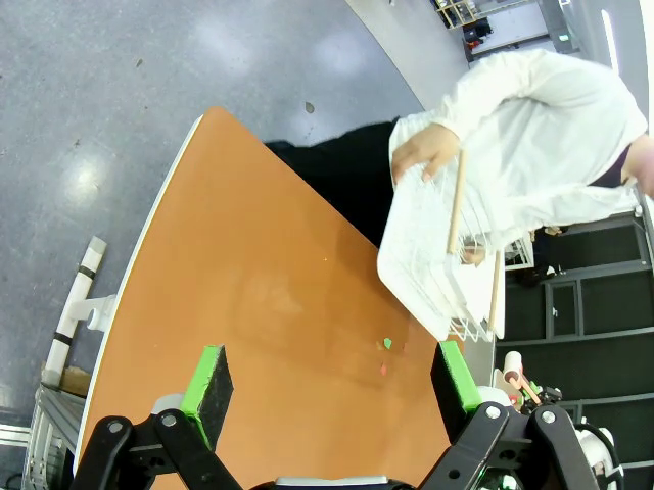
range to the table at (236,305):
0.52 metres
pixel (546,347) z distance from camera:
3.20 metres
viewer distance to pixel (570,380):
2.90 metres
